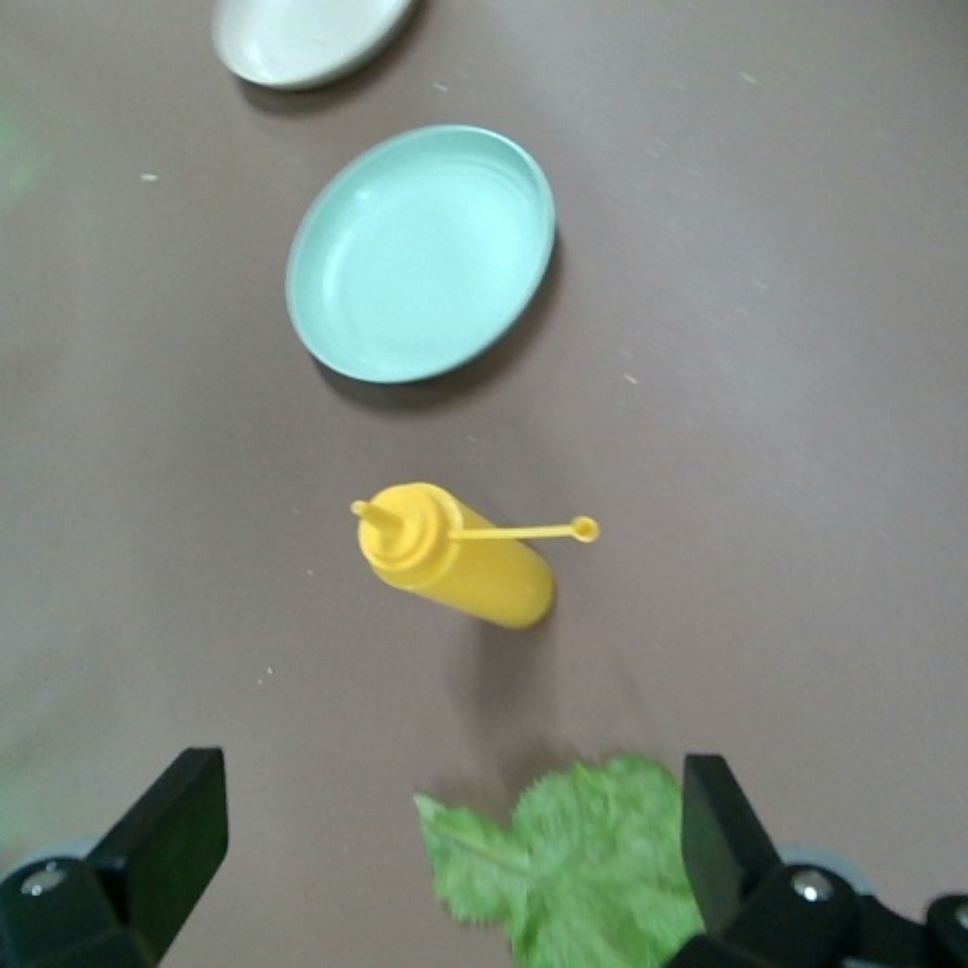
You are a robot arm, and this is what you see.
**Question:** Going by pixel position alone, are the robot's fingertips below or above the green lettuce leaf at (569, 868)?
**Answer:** Above.

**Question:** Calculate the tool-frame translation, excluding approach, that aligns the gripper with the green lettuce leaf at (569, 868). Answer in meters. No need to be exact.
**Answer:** Right 0.04 m, down 0.16 m.

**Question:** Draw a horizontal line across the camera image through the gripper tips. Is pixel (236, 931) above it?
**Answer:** No.

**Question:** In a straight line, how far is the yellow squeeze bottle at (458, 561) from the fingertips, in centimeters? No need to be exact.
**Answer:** 18 cm.

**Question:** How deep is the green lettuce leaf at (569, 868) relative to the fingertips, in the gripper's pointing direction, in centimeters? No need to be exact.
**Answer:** 22 cm.

